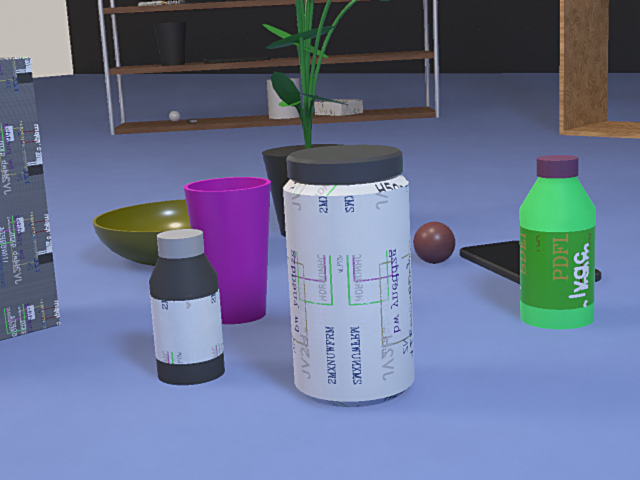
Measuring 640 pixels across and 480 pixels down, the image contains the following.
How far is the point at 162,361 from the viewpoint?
2.116ft

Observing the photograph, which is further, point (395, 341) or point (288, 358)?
point (288, 358)

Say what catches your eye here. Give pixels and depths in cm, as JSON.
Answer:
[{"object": "ball", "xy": [434, 242], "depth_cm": 90.2}, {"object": "cup", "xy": [234, 240], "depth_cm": 74.7}]

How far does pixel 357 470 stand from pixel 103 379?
0.227 metres

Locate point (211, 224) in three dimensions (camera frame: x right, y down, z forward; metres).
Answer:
(-0.083, -0.012, 0.745)

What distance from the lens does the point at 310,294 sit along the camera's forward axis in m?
0.579

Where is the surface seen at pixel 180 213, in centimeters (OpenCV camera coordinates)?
(-15.3, -2.9, 106.8)

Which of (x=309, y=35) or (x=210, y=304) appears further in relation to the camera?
(x=309, y=35)

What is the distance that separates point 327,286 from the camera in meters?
0.572

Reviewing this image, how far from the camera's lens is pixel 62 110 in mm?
3047

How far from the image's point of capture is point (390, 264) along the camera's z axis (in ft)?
1.885

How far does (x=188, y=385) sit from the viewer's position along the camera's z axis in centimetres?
64.2

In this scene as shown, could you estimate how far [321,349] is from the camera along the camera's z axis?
58.3cm

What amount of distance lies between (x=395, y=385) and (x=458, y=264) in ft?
1.125

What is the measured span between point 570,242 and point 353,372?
215 millimetres

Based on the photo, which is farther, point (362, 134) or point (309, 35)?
point (362, 134)

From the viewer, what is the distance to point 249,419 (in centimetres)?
58.1

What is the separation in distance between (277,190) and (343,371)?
0.495 meters
